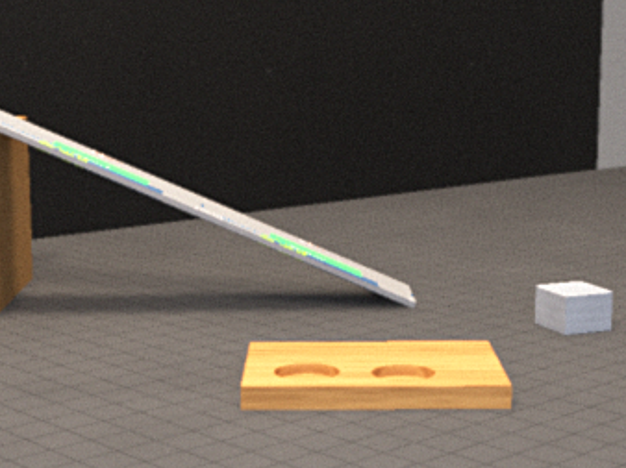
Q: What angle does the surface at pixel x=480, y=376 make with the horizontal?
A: 1 degree
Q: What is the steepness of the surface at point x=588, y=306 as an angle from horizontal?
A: 90 degrees
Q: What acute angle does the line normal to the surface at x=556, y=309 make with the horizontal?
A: 0 degrees
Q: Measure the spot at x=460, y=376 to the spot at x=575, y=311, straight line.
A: 0.13 meters
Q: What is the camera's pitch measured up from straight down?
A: 81 degrees
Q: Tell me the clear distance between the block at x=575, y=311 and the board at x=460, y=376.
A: 0.07 meters
